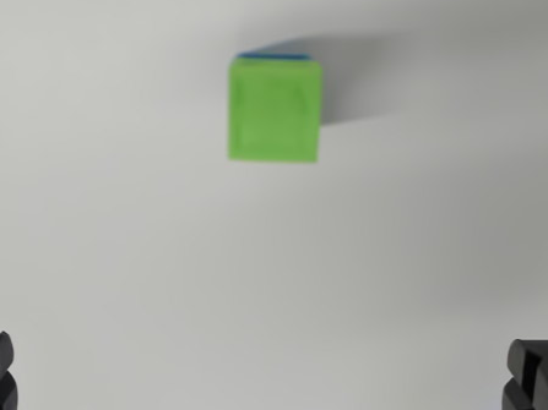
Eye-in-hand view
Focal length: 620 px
Quick sanity check: the surface at x=364, y=123 more than 590 millimeters out from the camera?
a: Yes
b: No
b: No
What's the straight distance from the surface at x=500, y=136 over to the surface at x=364, y=123?
a: 160 millimeters
b: 41 millimeters
c: 64 millimeters
d: 102 millimeters
d: 102 millimeters
How far does the surface at x=547, y=148 lie from the point of view of this shot?
a: 903 millimeters
b: 465 millimeters
c: 1755 millimeters
b: 465 millimeters
How far are the surface at x=547, y=148 and the surface at x=71, y=249 from each other?
a: 376 millimeters
b: 177 millimeters
c: 83 millimeters
d: 39 millimeters
a: 376 millimeters
How far away from the viewer does the surface at x=502, y=11 sit?
a: 291 millimeters
b: 195 millimeters
c: 435 millimeters
c: 435 millimeters
Distance of the surface at x=500, y=136 from the lens?
a: 2143 millimeters
b: 462 millimeters
c: 215 millimeters
d: 996 millimeters
b: 462 millimeters
